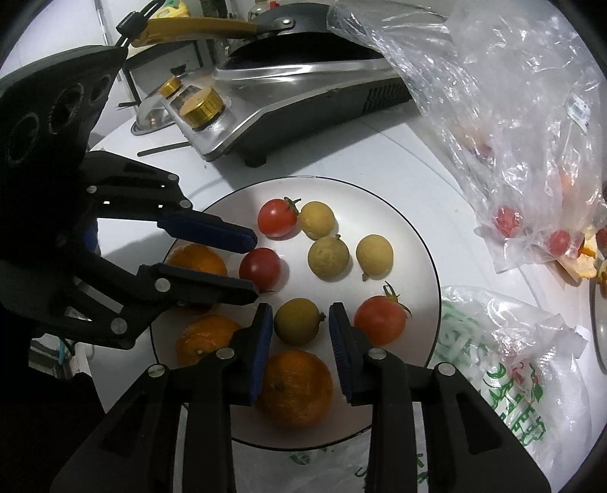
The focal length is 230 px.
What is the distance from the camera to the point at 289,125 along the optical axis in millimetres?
208

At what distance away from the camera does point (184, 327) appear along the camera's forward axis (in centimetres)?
12.7

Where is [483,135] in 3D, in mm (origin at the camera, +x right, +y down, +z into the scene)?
(171, -105, 149)

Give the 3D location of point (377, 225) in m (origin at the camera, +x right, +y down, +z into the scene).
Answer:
(0.052, -0.015, 0.151)

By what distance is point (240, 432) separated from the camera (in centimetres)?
8.4

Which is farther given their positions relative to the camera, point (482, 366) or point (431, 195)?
point (431, 195)

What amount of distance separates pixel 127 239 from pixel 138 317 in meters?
0.183

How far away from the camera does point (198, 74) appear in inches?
11.38

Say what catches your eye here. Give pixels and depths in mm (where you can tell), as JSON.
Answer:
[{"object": "white plate", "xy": [413, 242], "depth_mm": 132}, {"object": "yellow longan", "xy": [297, 321], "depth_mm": 111}, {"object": "clear bag", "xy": [504, 114]}, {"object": "dark red tomato", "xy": [259, 267], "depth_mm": 134}, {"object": "yellow-handled pan", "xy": [213, 27]}, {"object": "steel appliance", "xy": [304, 87], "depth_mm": 172}]

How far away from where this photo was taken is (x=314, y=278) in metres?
0.153

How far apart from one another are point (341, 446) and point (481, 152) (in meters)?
0.262

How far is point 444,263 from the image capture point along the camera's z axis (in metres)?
0.156

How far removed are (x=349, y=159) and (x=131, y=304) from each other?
0.751 feet

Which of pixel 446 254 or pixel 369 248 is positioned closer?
pixel 369 248

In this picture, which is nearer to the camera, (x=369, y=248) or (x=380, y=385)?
(x=380, y=385)

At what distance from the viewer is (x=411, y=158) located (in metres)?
0.225

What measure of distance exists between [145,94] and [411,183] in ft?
3.725

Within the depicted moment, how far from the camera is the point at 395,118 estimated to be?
27.8 cm
